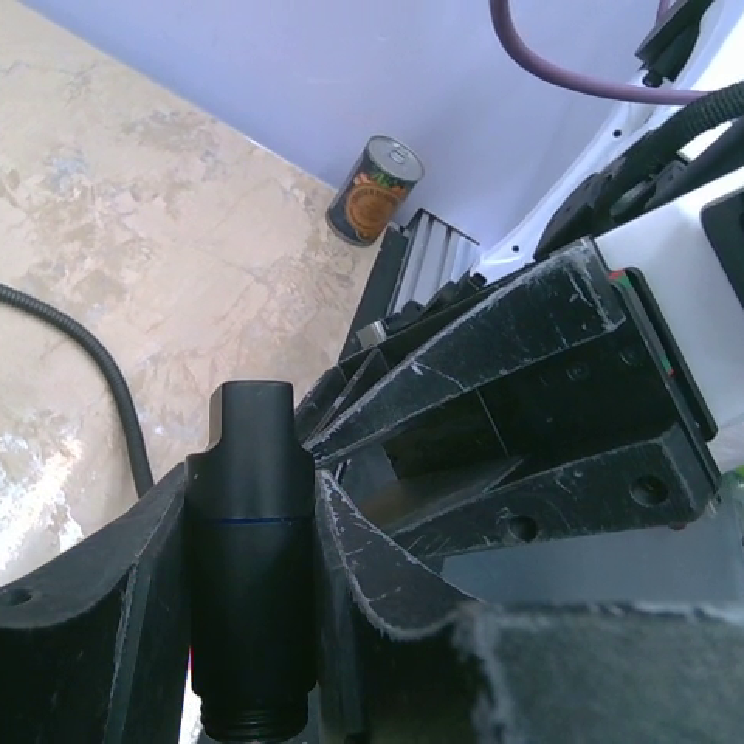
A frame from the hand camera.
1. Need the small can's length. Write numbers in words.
thirteen centimetres
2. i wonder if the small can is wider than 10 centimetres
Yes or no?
no
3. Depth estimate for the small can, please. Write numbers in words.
sixty-seven centimetres
